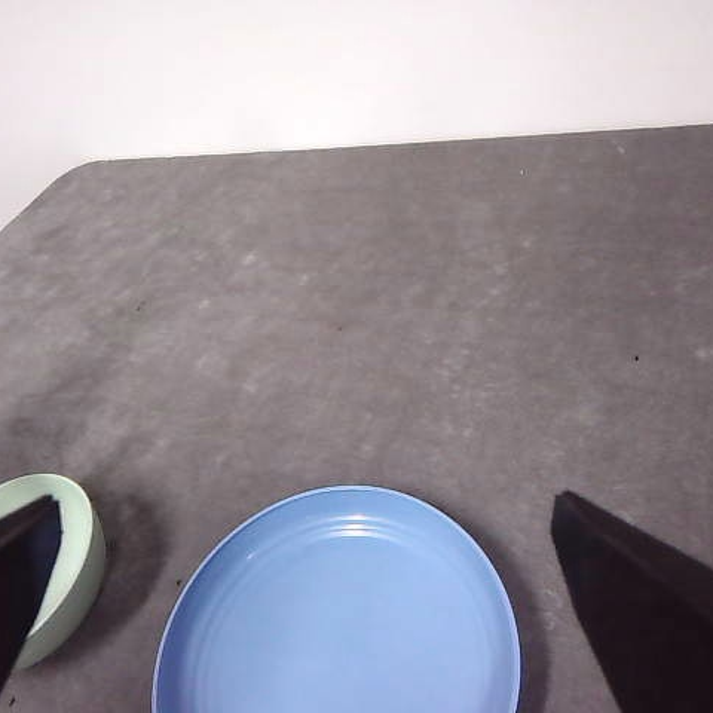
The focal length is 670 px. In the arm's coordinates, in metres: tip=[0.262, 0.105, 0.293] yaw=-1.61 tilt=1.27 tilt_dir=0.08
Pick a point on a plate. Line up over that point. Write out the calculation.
Plate: at (339, 609)
Going straight down, the gripper lands: below the image
Error right in the image ≈ -0.072 m
Error up in the image ≈ 0.130 m
Image right, in the arm's axes = (cos(yaw), sin(yaw)) = (cos(-1.61), sin(-1.61)) = (-0.039, -0.999)
Image up, in the arm's axes = (-sin(yaw), cos(yaw)) = (0.999, -0.039)
Move = error right × image right + error up × image up = -0.072 × (-0.039, -0.999) + 0.130 × (0.999, -0.039) = (0.133, 0.067) m
Target = tip + move = (0.262, 0.105) + (0.133, 0.067) = (0.395, 0.172) m
Length of the move = √(0.133² + 0.067²) = 0.149 m
Lined up to begin with (within 0.02 m)? 0.149 ≥ 0.02, so no
